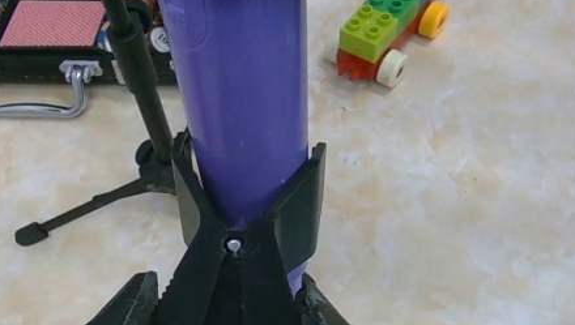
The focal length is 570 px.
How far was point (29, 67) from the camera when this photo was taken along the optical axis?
46.1 cm

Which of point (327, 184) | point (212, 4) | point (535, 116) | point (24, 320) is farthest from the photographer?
point (535, 116)

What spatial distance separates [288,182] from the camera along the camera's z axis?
0.517 feet

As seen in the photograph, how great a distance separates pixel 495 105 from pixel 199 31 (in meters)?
0.37

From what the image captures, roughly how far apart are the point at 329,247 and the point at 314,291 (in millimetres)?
258

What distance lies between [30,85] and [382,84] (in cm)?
30.0

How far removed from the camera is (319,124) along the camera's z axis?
1.472 ft

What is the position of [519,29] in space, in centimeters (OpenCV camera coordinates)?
(18.7, -10.7, 49.8)

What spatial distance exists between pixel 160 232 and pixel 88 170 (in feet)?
0.28

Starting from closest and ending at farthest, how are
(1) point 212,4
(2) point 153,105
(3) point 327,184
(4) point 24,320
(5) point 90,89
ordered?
(1) point 212,4
(2) point 153,105
(4) point 24,320
(3) point 327,184
(5) point 90,89

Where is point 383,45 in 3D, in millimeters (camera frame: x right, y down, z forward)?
(70, -86, 442)

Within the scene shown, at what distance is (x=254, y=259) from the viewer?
13.6 centimetres

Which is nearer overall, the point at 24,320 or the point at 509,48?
the point at 24,320

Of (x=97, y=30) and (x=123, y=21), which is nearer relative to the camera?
(x=123, y=21)

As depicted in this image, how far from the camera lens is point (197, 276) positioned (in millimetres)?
131

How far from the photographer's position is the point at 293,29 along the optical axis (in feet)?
0.42

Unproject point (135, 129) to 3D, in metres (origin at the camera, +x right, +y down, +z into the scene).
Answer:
(-0.124, -0.026, 0.453)

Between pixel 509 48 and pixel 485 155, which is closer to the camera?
pixel 485 155

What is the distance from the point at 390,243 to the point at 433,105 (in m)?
0.13

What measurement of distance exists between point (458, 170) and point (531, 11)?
0.584 ft

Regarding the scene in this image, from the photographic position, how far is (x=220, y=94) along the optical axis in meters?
0.13

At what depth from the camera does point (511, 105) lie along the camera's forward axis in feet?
1.48

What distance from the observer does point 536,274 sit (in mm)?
372
